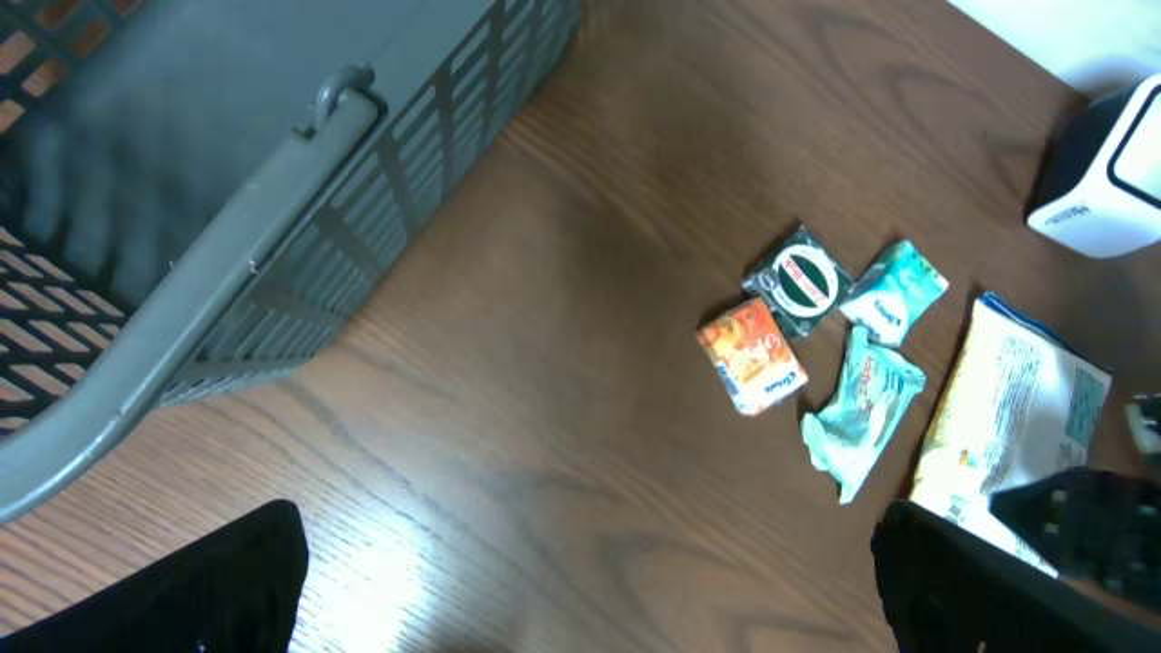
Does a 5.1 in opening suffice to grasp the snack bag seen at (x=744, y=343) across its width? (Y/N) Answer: Y.
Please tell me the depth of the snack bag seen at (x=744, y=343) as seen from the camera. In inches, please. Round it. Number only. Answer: 17
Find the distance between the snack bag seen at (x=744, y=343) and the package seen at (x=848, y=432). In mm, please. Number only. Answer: 106
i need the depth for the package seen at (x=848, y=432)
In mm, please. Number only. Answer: 441
